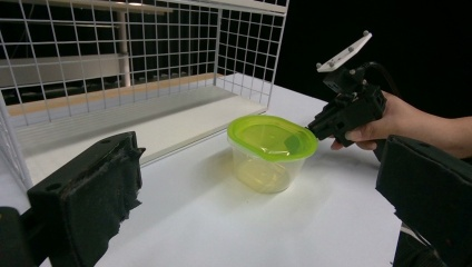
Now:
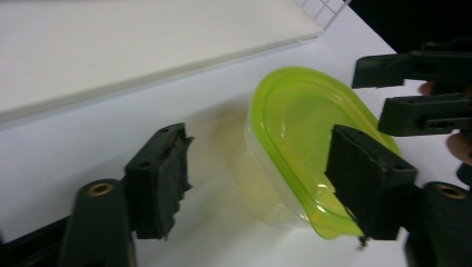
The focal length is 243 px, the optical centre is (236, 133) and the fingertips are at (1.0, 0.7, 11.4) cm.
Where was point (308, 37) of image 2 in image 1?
[257, 113]
